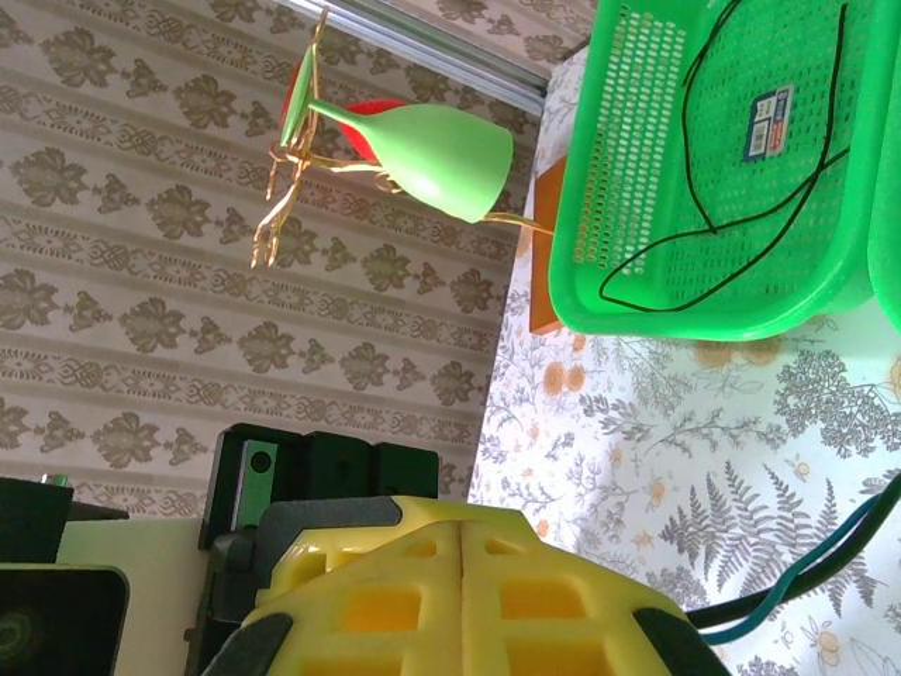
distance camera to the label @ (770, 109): 42 cm
